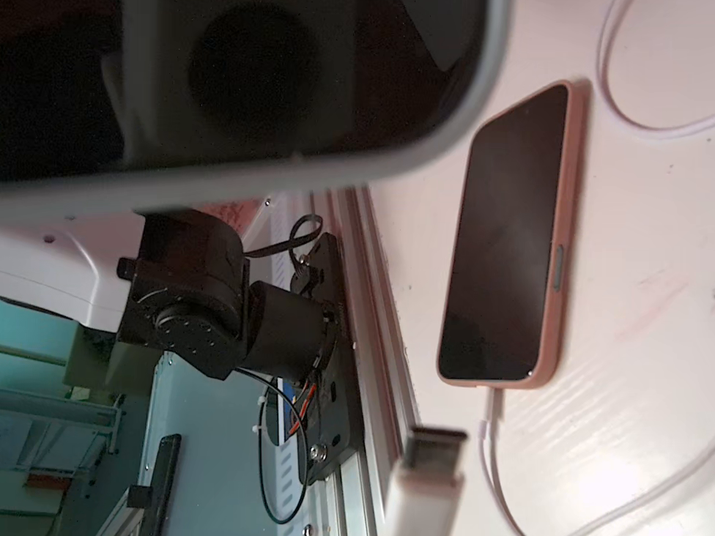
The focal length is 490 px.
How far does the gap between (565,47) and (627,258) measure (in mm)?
131

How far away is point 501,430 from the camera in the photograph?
224 millimetres

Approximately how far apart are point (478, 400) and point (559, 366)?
0.163 ft

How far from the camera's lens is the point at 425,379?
284mm

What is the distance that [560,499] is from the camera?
186 mm

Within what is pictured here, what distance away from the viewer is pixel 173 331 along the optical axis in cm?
31.4

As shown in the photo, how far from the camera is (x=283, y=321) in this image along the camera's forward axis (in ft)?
1.212

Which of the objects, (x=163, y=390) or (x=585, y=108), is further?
(x=163, y=390)

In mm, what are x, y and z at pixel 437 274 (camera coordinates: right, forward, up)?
(51, 307, -5)

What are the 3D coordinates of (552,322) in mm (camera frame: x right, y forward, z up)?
(88, 213, -23)

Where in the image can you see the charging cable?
(425, 510)

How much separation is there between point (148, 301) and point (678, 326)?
0.905 feet

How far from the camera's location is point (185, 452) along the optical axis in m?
0.623

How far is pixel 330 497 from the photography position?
324mm

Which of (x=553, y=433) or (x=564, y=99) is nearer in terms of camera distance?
(x=553, y=433)

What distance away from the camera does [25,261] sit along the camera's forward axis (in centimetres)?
28.2

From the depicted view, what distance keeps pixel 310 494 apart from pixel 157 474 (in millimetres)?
409

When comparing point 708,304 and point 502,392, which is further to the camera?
point 502,392
